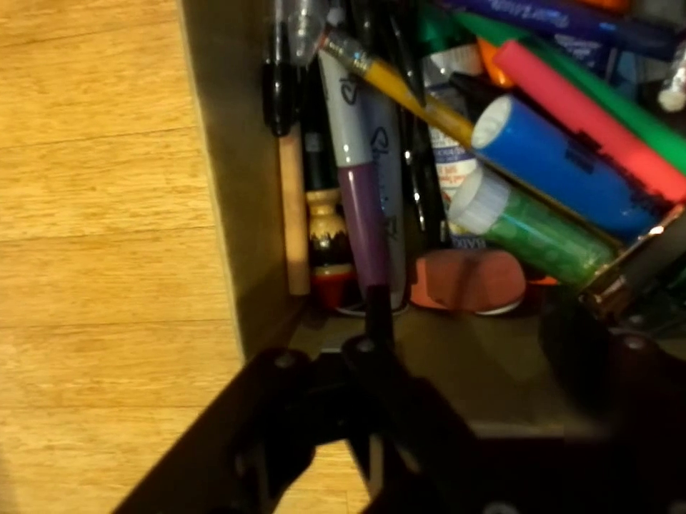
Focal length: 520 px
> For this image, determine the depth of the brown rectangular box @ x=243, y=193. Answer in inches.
6 in
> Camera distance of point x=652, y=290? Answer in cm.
16 cm
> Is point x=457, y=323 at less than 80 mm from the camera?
no
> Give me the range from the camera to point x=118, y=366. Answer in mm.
833 mm
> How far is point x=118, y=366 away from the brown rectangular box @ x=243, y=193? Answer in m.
0.77 m
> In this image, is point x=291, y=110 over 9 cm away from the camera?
yes
